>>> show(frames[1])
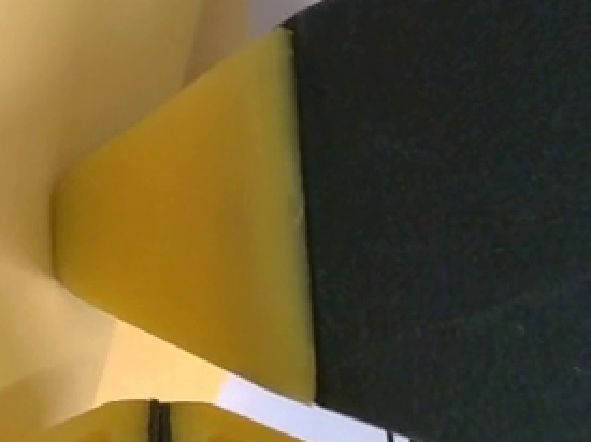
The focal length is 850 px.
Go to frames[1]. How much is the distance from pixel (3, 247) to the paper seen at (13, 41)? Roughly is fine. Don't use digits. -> Three centimetres
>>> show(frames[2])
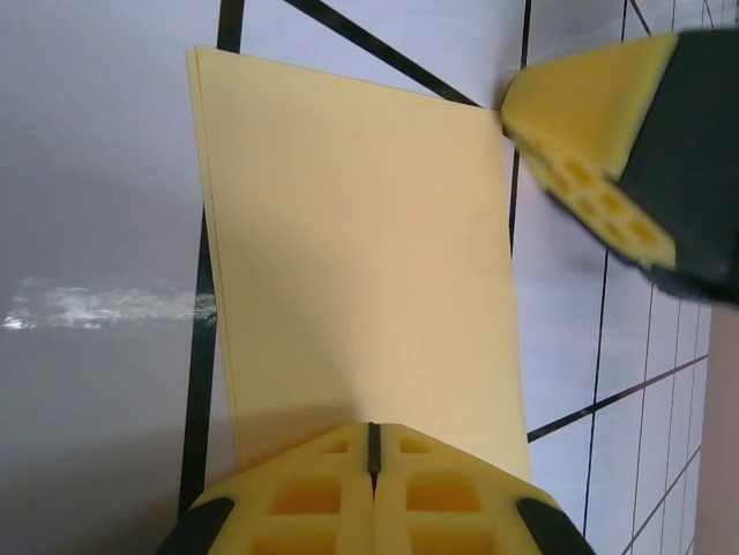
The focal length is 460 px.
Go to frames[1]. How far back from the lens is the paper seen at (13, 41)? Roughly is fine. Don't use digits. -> Eleven centimetres
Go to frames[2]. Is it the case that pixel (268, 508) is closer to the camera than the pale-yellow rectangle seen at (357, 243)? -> Yep
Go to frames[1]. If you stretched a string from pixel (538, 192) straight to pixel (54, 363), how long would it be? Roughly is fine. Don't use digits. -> Seven centimetres
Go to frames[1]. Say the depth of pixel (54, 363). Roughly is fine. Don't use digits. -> Twelve centimetres
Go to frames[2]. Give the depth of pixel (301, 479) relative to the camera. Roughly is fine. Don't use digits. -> Seven centimetres
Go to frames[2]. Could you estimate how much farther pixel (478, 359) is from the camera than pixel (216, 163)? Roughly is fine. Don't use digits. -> Six centimetres
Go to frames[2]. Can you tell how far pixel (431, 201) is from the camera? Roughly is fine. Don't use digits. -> Eleven centimetres
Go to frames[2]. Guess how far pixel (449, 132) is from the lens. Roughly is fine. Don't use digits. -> Twelve centimetres
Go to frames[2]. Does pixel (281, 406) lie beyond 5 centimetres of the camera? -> Yep
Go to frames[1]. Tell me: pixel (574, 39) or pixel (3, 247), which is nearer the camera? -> Pixel (574, 39)
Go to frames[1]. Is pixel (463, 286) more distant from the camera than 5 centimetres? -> Yep
